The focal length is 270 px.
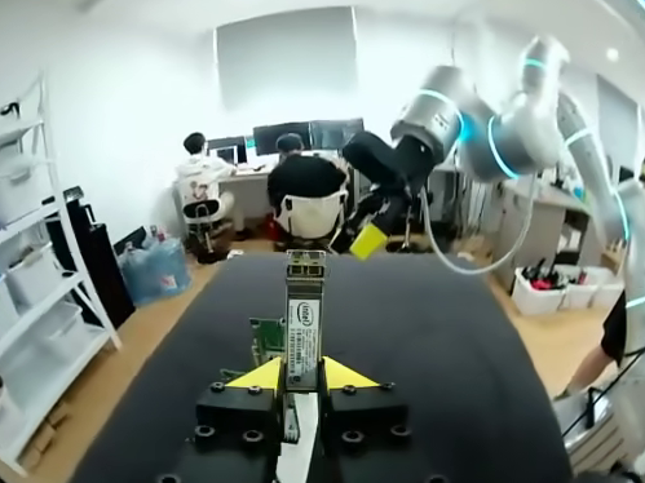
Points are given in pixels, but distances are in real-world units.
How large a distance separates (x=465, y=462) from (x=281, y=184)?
1868 mm

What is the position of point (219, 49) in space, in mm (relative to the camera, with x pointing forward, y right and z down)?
(2516, -1181, -2358)

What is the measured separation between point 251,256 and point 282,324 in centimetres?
51.2

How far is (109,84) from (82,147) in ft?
2.12

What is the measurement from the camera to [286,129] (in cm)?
268.3

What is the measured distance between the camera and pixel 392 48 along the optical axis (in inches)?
90.17

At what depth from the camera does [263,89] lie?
8.808ft

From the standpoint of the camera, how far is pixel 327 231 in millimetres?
2032

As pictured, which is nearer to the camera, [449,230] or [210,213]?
[210,213]

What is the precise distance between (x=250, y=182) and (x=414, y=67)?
2221mm

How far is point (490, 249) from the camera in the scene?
228.2cm

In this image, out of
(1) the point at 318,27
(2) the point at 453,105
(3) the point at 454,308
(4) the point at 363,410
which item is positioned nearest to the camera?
(4) the point at 363,410

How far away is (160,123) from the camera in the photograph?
225.4 cm

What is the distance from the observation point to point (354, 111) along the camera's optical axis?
2654 millimetres

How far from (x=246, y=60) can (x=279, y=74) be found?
1.544 feet

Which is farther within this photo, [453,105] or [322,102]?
[322,102]

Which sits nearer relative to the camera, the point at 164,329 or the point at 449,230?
the point at 164,329

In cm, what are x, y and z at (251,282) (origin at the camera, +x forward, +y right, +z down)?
(62.5, -16.8, 9.6)

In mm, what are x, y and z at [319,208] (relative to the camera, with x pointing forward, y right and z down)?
(1897, -17, -231)

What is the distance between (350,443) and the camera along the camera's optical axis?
60mm

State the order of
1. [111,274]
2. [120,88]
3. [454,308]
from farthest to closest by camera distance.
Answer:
[120,88] > [111,274] > [454,308]

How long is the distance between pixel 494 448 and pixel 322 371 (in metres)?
0.33

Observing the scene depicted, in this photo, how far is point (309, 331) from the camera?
0.375 feet
